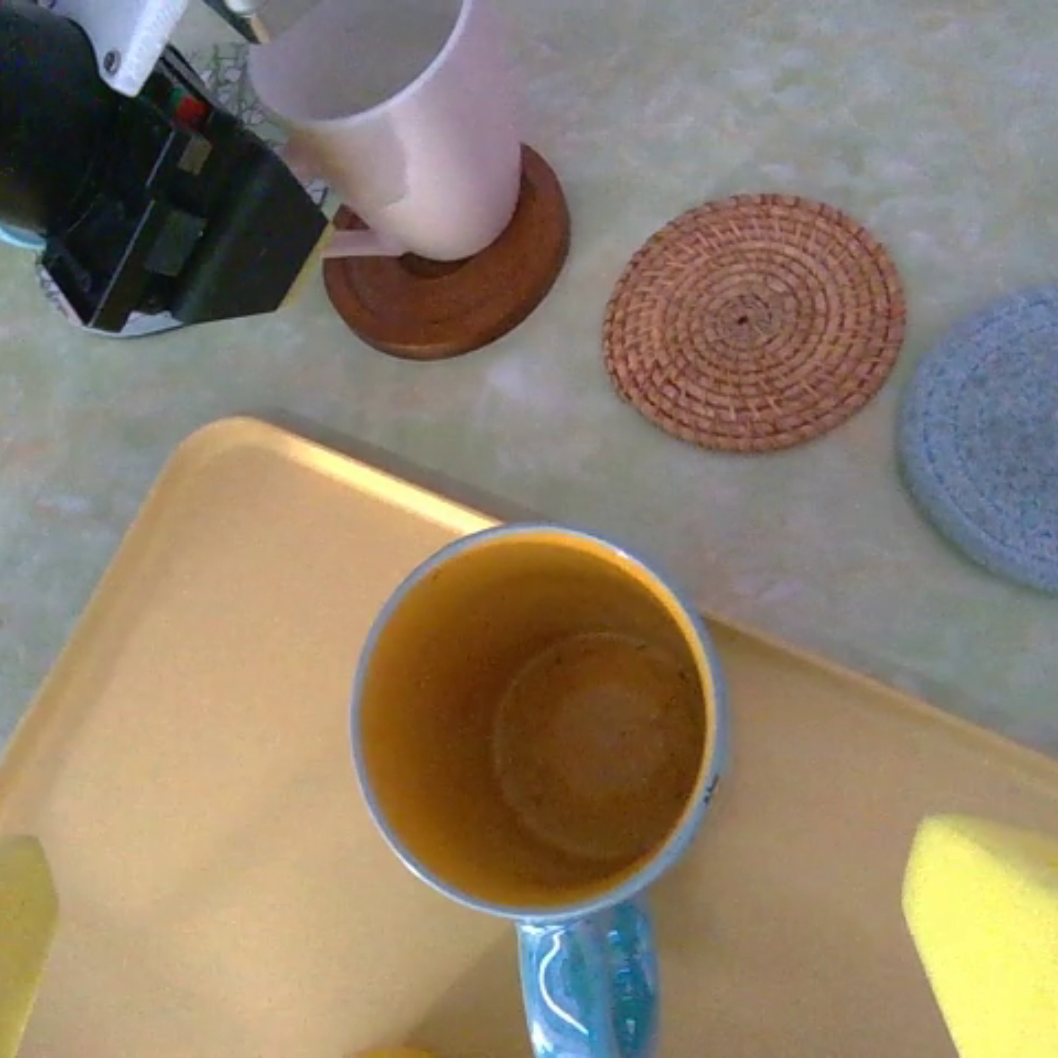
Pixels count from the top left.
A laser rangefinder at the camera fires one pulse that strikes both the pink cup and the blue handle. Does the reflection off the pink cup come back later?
yes
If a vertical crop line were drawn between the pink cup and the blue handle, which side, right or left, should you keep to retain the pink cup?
left
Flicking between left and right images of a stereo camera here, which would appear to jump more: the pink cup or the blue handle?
the blue handle
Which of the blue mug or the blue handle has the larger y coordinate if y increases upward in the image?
the blue mug
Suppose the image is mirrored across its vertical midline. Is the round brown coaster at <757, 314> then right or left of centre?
left
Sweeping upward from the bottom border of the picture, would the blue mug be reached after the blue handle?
yes
